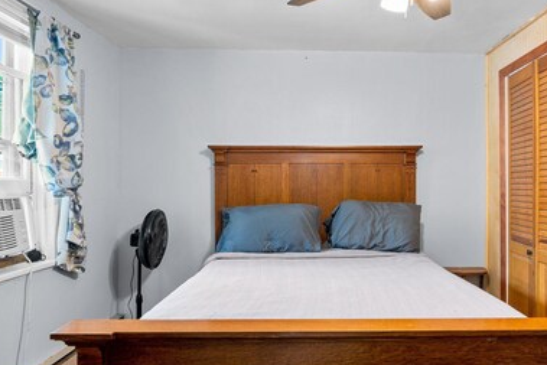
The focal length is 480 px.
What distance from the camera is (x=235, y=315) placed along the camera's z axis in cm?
190

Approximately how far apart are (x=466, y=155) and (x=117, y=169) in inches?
110

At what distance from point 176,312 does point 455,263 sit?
2586 mm

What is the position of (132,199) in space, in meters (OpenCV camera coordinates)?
(-1.10, 0.14, 3.92)

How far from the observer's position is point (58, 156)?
289 cm

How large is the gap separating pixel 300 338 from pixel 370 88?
269cm

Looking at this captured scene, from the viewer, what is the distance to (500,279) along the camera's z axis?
3.47 m

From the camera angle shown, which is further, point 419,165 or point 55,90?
point 419,165

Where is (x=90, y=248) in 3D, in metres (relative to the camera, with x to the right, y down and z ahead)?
(-1.26, 0.47, 3.45)

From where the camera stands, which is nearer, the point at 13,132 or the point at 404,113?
the point at 13,132

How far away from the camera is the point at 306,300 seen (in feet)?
6.92

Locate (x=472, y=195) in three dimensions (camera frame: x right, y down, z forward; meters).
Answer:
(1.64, 0.11, 3.76)

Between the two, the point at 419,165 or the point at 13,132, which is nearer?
the point at 13,132

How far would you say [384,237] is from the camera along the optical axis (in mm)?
3392

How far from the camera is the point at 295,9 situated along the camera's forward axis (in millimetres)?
2951

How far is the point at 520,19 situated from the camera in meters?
2.99

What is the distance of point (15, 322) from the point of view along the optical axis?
2611mm

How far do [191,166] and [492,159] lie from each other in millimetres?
2407

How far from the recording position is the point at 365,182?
3.75 meters

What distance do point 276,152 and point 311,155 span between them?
27 centimetres

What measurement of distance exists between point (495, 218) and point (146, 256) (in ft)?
8.58
